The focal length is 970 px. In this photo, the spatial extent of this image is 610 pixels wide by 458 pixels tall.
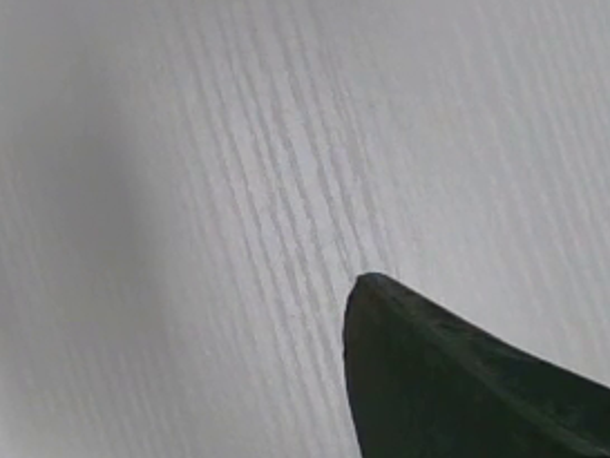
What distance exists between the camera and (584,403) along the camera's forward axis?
102 millimetres

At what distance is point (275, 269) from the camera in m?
0.257

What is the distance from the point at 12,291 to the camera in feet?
0.790

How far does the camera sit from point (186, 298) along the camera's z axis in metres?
0.252

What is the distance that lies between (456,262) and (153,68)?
3.72 inches

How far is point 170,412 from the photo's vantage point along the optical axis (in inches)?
10.01

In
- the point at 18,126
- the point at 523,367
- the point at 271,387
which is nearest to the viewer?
the point at 523,367

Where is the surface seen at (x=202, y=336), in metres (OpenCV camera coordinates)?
(-0.027, 0.028, 0.254)

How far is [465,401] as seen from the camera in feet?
0.353

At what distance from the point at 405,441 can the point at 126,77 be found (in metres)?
0.144

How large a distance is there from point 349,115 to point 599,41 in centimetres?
6.8

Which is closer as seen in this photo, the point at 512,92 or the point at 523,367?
the point at 523,367

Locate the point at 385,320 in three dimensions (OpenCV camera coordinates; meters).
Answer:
(0.010, 0.012, 0.134)

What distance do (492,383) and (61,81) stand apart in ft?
0.537

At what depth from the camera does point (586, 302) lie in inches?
10.94

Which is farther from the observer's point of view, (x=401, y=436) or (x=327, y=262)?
(x=327, y=262)

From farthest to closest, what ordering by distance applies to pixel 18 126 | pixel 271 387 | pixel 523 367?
pixel 271 387, pixel 18 126, pixel 523 367

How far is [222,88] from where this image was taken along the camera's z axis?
24.8 centimetres

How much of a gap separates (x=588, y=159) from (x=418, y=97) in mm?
48

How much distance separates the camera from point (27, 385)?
0.802 feet

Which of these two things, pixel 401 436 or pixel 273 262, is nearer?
pixel 401 436

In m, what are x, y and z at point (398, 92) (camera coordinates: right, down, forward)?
(0.023, -0.035, 0.259)
